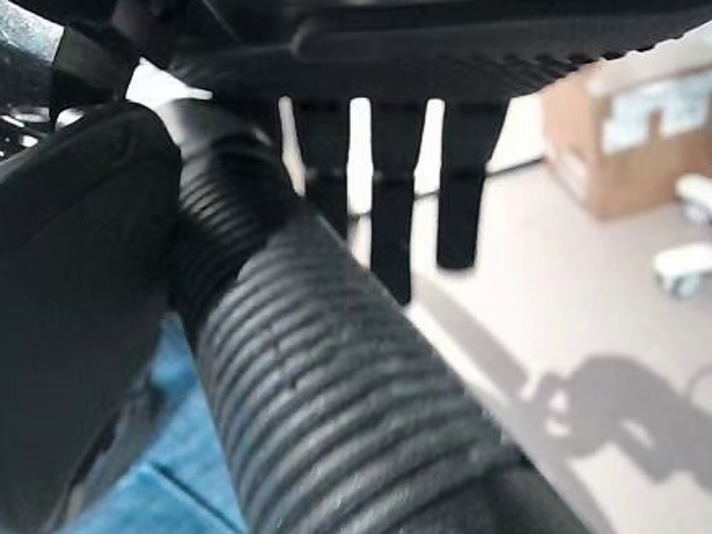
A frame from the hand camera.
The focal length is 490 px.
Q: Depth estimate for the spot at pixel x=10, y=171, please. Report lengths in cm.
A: 5.3 cm.
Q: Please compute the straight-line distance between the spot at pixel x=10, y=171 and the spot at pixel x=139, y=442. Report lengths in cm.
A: 5.1 cm.
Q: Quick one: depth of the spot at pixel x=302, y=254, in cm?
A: 6.8 cm.
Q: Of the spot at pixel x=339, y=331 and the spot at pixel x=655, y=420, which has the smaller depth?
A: The spot at pixel x=339, y=331.
